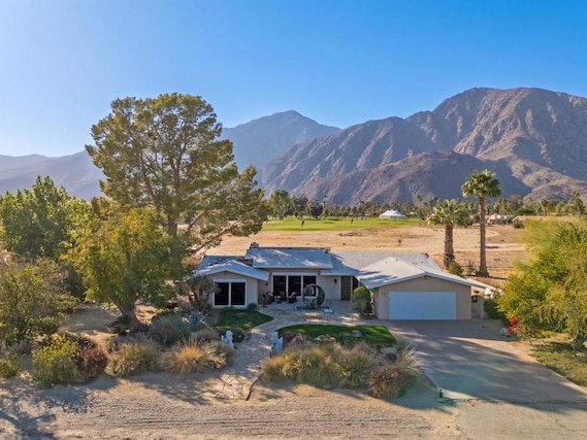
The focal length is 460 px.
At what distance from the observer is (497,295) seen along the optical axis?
23140 mm

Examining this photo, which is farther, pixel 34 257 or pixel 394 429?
pixel 34 257

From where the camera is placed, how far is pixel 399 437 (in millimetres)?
10888

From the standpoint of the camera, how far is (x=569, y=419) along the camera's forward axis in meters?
11.7

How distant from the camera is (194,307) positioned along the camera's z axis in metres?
23.8

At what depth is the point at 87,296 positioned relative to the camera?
18927 millimetres

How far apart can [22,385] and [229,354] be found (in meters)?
6.38

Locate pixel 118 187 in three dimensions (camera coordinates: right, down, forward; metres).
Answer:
(-11.44, -2.15, 30.10)

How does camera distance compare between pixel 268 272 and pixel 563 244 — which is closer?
pixel 563 244

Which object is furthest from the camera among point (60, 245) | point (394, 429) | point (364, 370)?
point (60, 245)

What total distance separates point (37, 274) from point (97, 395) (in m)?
7.23

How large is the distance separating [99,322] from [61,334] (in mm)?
3291

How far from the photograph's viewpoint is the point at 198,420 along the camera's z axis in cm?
1176

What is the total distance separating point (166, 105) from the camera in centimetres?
2944

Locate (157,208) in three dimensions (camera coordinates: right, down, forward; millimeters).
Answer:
(-9082, -756, 30736)

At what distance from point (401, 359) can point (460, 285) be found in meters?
9.40

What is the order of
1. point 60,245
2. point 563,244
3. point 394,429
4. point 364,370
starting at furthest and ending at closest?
point 60,245, point 563,244, point 364,370, point 394,429

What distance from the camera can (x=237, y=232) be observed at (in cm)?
3392

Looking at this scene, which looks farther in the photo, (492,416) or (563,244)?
(563,244)

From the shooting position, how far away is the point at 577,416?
11.9 m

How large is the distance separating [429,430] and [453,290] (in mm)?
12804

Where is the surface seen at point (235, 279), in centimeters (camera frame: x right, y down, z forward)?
(-317, 329, 2524)

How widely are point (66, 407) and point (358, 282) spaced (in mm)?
18145
